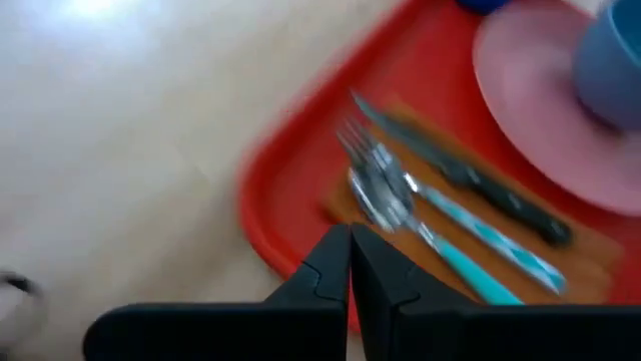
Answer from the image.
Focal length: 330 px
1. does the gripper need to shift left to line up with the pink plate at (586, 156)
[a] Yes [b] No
b
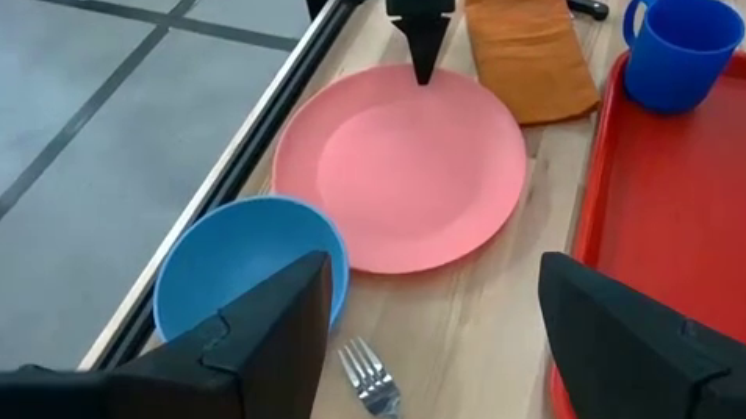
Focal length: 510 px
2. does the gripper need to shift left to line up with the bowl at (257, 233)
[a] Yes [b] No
a
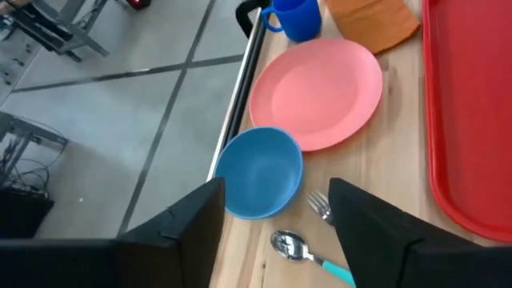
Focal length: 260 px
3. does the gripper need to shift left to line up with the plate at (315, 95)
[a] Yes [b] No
b
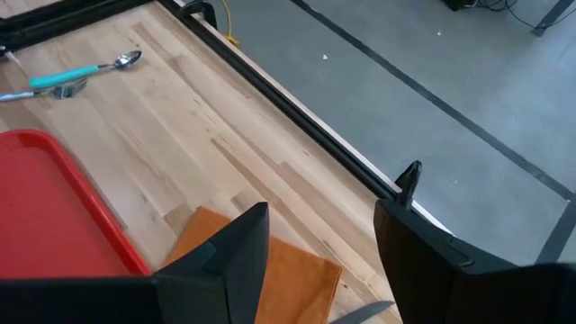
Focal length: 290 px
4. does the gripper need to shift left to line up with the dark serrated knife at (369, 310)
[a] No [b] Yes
a
